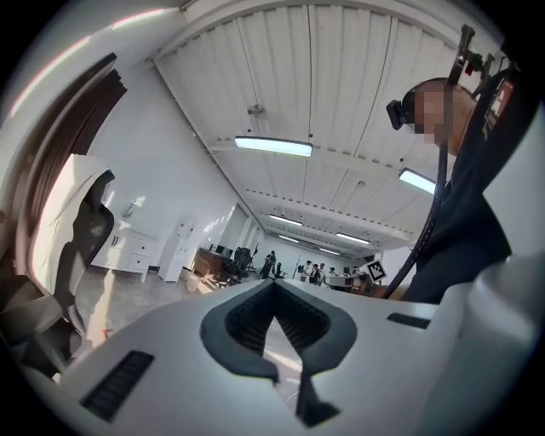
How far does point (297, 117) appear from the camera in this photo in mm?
1510

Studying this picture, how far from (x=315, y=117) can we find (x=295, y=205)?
2.531 meters

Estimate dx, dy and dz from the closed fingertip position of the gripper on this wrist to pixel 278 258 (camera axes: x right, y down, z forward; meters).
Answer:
(0.268, 1.539, 4.976)

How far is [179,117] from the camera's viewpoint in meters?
1.664

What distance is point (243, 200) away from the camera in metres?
4.602

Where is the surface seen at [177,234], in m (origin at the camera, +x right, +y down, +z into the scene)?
(-1.856, 0.303, 2.200)

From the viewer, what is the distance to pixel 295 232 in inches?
195.25

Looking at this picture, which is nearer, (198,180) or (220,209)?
(198,180)

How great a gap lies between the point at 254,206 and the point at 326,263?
360.8cm

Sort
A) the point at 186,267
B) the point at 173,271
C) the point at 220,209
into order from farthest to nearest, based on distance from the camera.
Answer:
the point at 220,209, the point at 186,267, the point at 173,271

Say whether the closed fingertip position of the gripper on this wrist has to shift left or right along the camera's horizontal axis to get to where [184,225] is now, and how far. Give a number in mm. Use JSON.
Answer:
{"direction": "left", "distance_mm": 1710}

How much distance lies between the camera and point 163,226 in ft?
6.747

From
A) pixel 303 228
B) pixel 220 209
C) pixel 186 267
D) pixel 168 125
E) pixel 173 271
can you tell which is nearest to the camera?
pixel 168 125

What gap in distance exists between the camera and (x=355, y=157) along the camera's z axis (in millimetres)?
1716

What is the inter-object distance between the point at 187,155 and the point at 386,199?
4.203 metres

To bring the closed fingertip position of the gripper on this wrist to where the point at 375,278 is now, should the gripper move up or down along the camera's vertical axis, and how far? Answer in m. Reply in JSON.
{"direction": "down", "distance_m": 0.132}

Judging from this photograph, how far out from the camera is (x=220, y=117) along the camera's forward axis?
1.829 metres

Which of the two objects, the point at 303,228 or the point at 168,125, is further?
the point at 303,228

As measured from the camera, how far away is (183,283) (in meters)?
2.173

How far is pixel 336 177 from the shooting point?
2295 millimetres

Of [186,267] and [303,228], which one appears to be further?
[303,228]

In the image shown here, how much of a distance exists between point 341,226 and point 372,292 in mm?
4316

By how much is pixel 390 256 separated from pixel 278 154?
5289 mm

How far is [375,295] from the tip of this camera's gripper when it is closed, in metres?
0.410

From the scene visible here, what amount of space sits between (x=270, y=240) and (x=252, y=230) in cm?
103.0

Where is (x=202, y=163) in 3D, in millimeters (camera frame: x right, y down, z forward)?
(-1578, -1255, 2584)

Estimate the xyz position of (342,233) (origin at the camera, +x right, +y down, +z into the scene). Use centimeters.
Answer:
(238.1, 49.1, 401.6)
